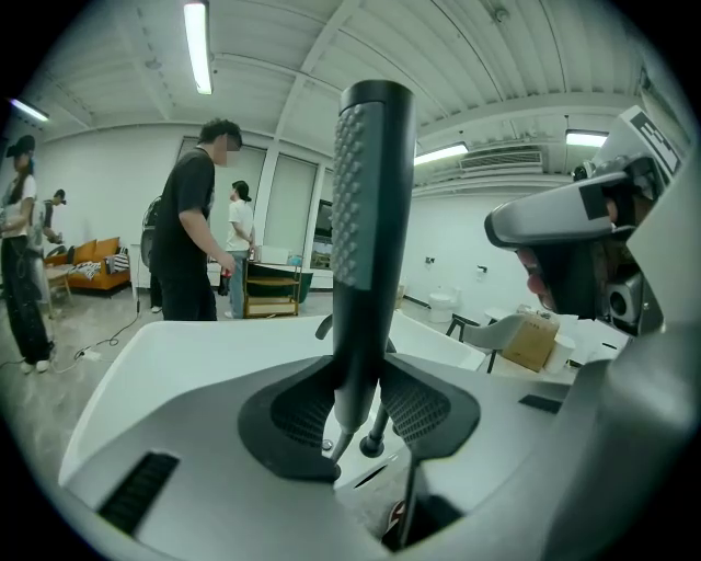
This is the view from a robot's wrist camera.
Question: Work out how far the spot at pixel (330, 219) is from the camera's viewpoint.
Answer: 3.405 m.

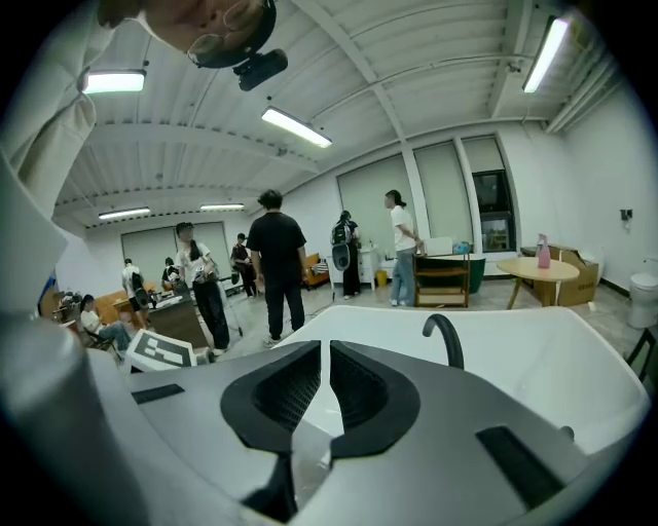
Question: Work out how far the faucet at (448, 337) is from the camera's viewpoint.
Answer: 0.194 m.

